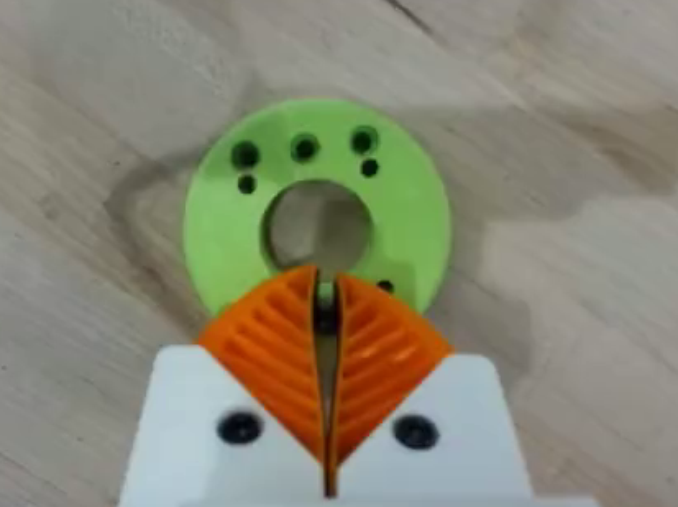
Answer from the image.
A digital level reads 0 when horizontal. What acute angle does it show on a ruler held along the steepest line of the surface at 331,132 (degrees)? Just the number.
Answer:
1
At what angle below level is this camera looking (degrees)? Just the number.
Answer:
85
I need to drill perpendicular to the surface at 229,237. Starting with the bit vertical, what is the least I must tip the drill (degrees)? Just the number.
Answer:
28
